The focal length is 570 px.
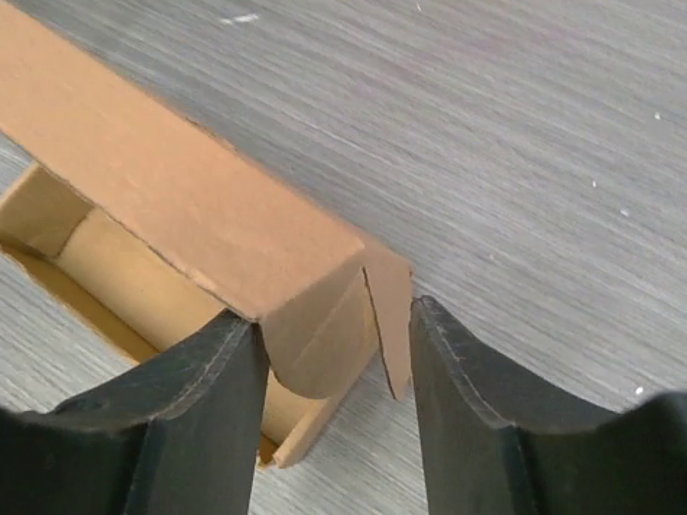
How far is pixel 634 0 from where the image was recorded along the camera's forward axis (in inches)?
13.15

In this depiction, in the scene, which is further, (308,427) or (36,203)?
(36,203)

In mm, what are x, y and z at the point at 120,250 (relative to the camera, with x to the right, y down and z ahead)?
(-120, -4, 306)

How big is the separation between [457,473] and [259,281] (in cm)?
6.1

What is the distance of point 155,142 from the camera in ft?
0.508

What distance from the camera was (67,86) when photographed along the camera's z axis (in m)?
0.164

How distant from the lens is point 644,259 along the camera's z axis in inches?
11.14

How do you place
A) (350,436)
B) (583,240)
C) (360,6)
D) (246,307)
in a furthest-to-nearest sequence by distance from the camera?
(360,6), (583,240), (350,436), (246,307)

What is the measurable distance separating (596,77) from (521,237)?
0.111m

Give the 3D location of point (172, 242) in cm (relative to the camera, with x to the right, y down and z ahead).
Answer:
(-4.0, -0.4, 13.3)

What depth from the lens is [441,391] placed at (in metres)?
0.104

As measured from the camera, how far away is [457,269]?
0.949 ft

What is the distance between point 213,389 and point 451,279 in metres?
0.212

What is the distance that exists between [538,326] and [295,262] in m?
0.179

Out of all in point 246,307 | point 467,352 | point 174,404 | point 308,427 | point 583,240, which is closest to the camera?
point 174,404

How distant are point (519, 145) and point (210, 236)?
22.3 cm

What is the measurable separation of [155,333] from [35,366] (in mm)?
64

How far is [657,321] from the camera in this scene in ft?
0.894

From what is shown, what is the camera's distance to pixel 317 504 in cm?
26.0

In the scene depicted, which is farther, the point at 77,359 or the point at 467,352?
the point at 77,359

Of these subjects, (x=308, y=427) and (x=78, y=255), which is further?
(x=78, y=255)

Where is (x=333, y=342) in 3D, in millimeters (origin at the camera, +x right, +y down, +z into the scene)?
(-3, 23, 159)

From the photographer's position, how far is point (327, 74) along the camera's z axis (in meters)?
0.334
